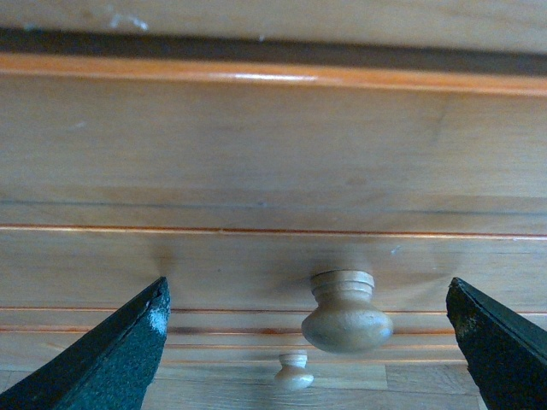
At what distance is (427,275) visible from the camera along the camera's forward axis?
101mm

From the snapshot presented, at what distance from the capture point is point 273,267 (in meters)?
0.094

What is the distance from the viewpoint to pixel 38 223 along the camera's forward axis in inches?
2.87

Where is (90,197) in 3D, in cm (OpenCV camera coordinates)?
(-3.6, -0.2, 6.5)

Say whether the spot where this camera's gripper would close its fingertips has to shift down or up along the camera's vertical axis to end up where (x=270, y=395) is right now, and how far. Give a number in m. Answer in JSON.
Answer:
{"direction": "down", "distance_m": 0.205}

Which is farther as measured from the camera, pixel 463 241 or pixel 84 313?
pixel 84 313

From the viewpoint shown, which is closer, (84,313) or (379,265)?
(379,265)

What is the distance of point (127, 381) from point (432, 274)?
0.086 metres

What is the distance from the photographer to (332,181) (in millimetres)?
61

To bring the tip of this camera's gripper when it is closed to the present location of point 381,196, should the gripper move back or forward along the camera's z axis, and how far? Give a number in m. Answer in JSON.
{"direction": "back", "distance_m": 0.036}

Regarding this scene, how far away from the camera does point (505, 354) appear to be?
77 mm

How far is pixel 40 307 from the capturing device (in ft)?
0.416

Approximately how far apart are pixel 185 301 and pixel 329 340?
54 mm

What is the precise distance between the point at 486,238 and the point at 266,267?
2.19 inches

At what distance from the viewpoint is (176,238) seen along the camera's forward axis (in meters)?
0.079

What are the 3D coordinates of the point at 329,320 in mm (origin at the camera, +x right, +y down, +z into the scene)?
(15, 30, 90)

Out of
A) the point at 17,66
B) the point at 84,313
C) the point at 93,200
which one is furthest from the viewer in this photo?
the point at 84,313

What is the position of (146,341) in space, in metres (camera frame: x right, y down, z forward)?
(-0.031, 0.033, 0.083)

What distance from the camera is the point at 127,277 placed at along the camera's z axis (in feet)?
0.328

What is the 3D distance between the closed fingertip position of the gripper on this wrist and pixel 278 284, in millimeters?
9

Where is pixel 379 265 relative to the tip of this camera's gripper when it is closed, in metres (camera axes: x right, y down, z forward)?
(0.021, -0.007, -0.007)

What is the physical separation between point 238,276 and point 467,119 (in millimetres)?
70

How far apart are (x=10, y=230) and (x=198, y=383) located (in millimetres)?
394

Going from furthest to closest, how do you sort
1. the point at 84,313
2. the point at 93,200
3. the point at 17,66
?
1. the point at 84,313
2. the point at 93,200
3. the point at 17,66

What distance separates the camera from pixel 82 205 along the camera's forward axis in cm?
6.7

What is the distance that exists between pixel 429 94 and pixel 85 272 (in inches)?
3.77

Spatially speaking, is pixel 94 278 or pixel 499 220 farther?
pixel 94 278
